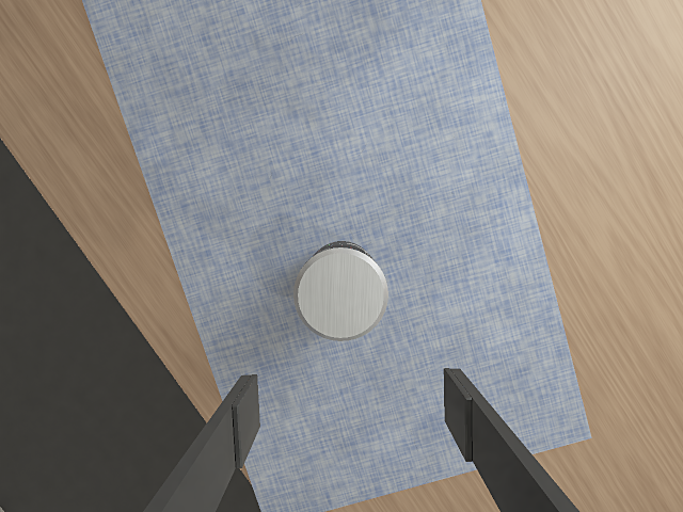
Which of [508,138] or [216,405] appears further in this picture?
[216,405]

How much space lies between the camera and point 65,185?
1.217ft

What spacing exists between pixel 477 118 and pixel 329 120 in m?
0.154

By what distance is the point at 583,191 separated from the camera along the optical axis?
0.366m

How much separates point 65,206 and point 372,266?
0.344 meters

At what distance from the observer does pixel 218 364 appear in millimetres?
386

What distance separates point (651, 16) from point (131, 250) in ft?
1.935

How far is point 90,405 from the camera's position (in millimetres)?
1386

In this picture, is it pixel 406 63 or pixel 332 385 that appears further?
pixel 332 385

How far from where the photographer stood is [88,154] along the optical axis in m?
0.368

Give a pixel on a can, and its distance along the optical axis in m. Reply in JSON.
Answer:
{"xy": [340, 292], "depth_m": 0.266}

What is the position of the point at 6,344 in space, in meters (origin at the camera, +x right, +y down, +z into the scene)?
(-1.317, 0.347, 1.365)

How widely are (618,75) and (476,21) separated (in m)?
0.156

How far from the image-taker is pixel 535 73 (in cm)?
35.6

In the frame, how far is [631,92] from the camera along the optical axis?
357 millimetres

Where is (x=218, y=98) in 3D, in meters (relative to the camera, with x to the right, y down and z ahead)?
(-0.128, -0.163, 0.360)

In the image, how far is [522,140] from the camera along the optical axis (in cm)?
36.2
